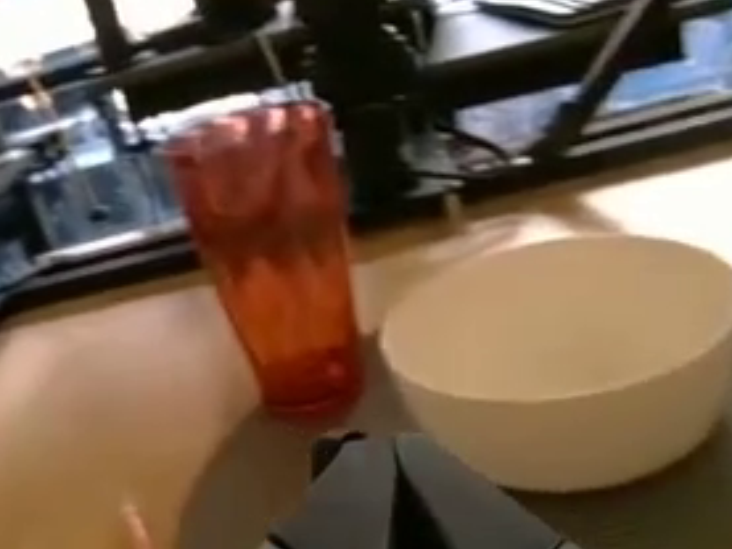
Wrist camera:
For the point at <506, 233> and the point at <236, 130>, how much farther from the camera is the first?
23.2 centimeters
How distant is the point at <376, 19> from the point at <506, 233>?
19.3 centimeters
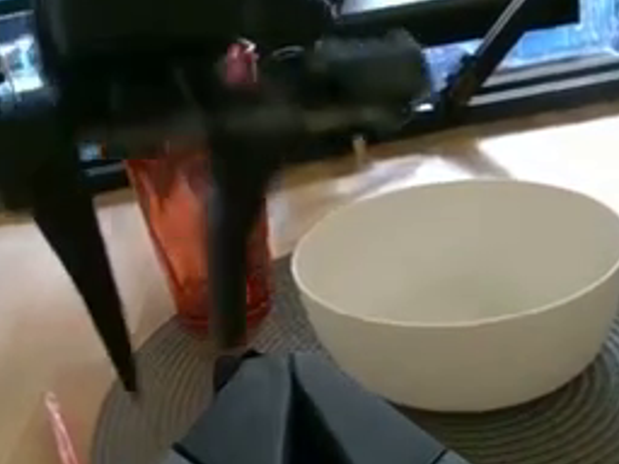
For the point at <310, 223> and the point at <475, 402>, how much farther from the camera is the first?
26.7 centimeters
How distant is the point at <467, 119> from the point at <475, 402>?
45.3 centimeters
